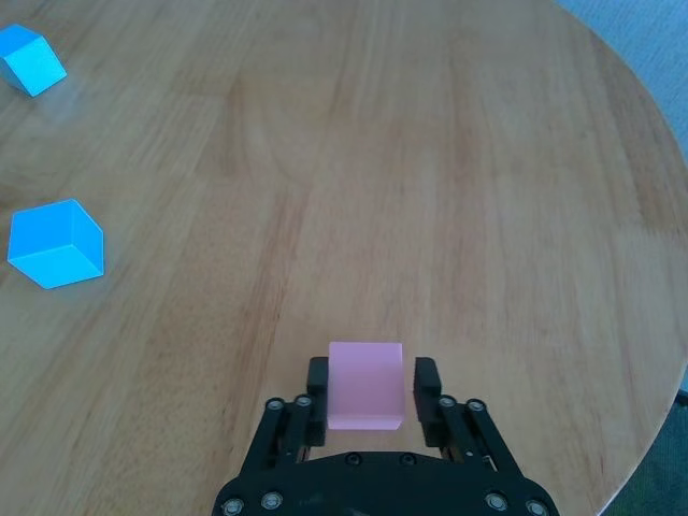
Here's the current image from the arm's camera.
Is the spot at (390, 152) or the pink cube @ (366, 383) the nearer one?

The pink cube @ (366, 383)

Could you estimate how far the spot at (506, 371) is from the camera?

201 millimeters

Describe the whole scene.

A black gripper reaches in from the bottom edge over a wooden table with a curved edge, with a pink block between its fingers. Two blue blocks sit apart from each other on the left side of the table.

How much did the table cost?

Can't tell from the photo.

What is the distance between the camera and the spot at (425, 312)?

217 millimeters

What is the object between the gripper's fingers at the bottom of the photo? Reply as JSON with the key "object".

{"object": "pink cube"}

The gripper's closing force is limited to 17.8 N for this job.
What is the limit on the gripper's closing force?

17.8 N

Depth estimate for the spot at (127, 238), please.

241 millimeters

